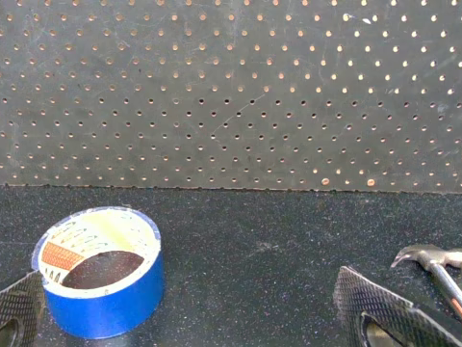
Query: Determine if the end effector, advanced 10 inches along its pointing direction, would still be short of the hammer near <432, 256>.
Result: no
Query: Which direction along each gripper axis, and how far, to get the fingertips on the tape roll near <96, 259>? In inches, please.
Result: 3.4 inches left; 5.0 inches down; 5.5 inches forward
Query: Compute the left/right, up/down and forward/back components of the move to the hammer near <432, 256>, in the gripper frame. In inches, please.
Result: 7.9 inches right; 4.3 inches down; 5.1 inches forward
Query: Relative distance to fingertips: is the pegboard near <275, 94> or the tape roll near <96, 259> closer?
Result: the tape roll
